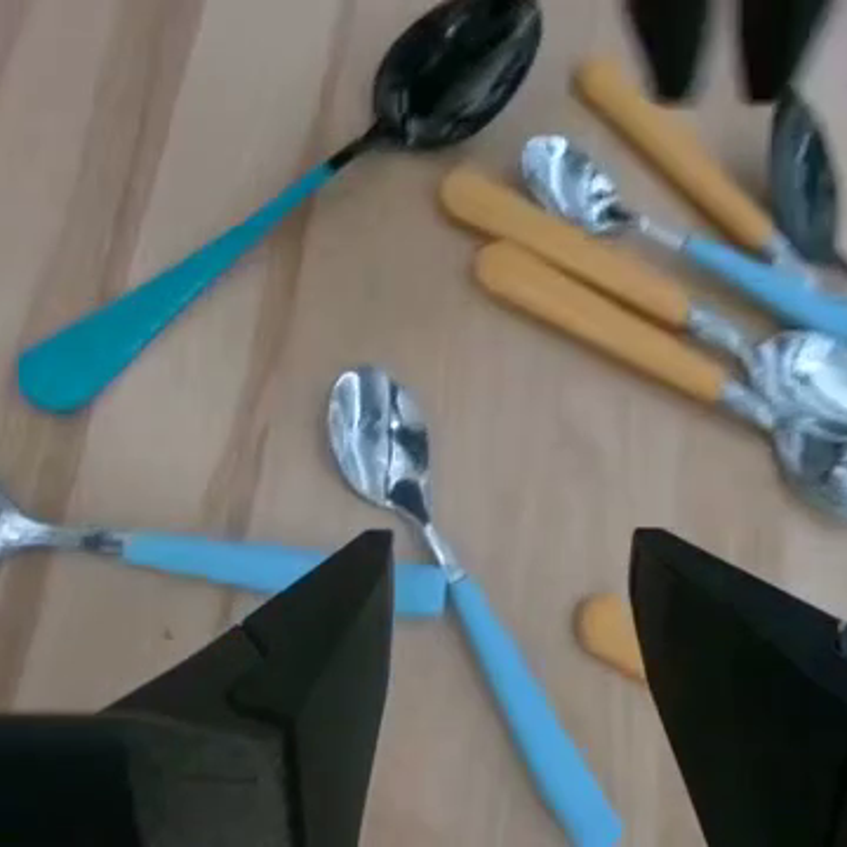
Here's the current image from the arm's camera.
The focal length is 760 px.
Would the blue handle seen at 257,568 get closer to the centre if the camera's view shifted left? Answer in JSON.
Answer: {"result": "yes"}
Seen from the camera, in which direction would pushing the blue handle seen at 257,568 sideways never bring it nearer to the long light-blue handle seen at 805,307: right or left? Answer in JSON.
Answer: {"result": "left"}
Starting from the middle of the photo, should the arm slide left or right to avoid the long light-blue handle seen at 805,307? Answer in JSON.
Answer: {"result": "left"}
